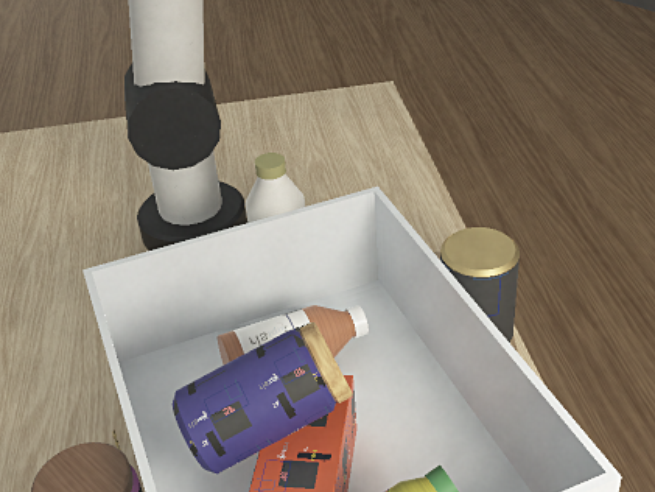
Q1. I'm checking: the jar at column 259, row 397 further than 2000 mm from the camera? Return a boolean.
A1. False

Q2. Tell me by how much the spot at column 364, row 262 is farther from the camera than the box at column 305, row 481. Answer in mm.
A2. 268 mm

Q3. Is the spot at column 207, row 390 in excess of 1000 mm from the lens? Return a boolean.
A3. False

Q4. What's the distance from my viewpoint to the spot at column 282, row 460, in mm?
A4. 679 mm

Q5. Judging from the image, how far is the spot at column 207, row 390 from the jar at column 259, row 397, in mm?
A5. 42 mm

